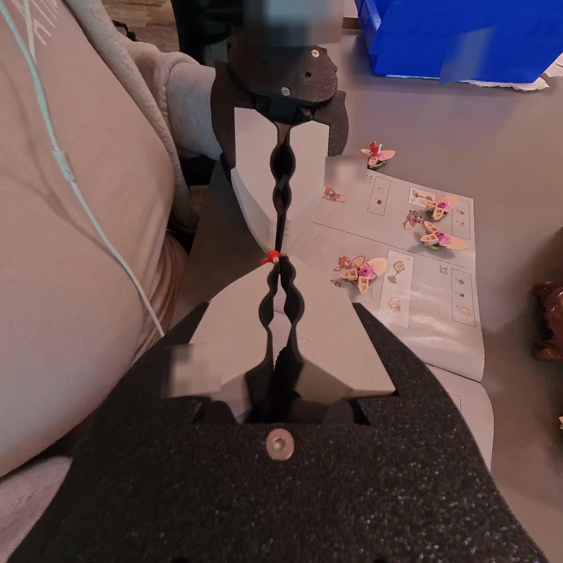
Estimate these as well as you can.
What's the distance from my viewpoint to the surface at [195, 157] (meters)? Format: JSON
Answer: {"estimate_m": 0.282}
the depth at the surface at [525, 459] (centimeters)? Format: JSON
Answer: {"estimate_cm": 15.3}
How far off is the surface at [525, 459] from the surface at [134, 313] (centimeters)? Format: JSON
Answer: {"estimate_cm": 26.5}
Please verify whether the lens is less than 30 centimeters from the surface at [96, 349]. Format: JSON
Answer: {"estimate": true}
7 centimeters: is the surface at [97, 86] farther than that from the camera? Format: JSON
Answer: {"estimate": true}
